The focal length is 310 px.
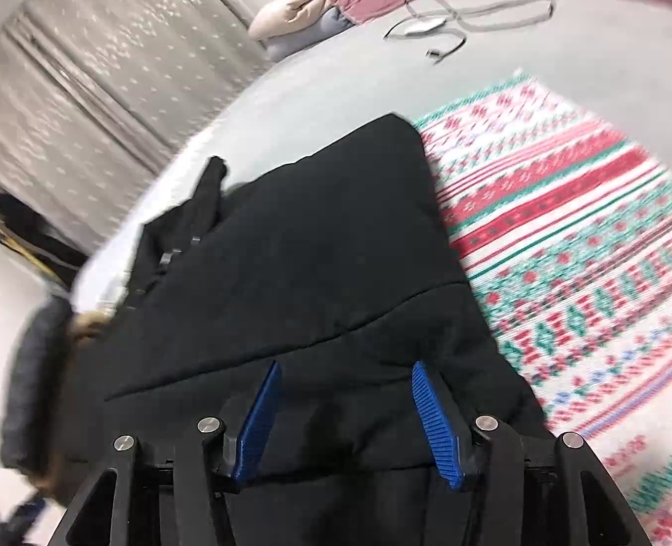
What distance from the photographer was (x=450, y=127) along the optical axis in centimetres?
20.8

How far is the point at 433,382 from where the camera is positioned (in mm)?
94

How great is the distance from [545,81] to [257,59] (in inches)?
87.44

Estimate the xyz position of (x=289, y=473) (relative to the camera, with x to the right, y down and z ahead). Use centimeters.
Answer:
(-2.2, 8.8, 11.4)

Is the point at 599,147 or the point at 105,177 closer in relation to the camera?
the point at 599,147

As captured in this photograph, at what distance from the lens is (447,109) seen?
0.743 feet

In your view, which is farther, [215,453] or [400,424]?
[400,424]

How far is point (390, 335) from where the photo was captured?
0.424ft

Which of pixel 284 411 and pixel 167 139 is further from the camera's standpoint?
pixel 167 139

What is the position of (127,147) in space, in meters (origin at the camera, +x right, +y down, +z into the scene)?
(-1.324, -0.810, 1.500)

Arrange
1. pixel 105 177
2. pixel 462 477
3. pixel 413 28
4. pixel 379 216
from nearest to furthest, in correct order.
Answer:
pixel 462 477 → pixel 379 216 → pixel 413 28 → pixel 105 177

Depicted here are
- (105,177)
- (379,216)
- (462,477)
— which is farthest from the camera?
(105,177)

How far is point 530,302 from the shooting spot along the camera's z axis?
11.2cm

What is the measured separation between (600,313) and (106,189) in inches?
85.72

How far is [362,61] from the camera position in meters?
0.46

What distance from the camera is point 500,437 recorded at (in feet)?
0.21

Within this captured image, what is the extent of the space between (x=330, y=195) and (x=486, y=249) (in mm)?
94

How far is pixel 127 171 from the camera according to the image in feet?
5.10

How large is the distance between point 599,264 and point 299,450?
6.15 inches

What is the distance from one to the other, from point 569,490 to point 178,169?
1.00 metres

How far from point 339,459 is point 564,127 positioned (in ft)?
0.78

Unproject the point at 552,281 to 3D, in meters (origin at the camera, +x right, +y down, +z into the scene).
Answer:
(0.094, 0.003, 0.110)

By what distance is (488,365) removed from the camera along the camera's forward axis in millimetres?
107
